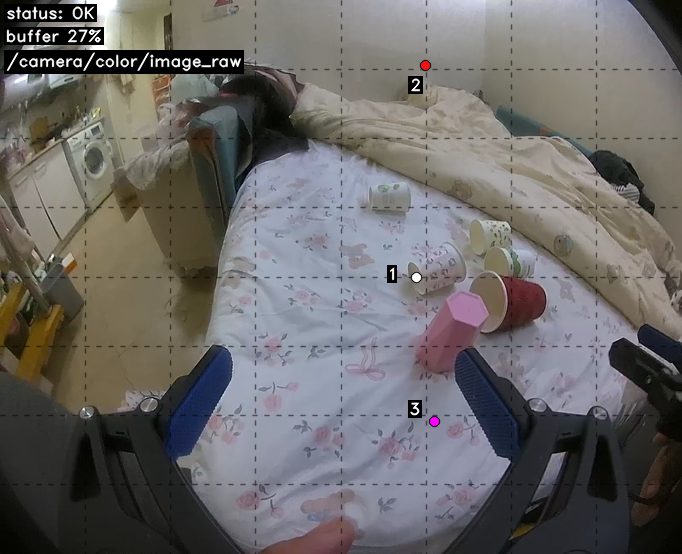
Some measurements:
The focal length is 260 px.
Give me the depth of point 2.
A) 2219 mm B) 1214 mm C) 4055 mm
B)

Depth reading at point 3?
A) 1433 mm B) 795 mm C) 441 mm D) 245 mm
D)

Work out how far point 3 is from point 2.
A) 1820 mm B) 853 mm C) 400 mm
A)

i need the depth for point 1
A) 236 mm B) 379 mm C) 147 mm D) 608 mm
B)

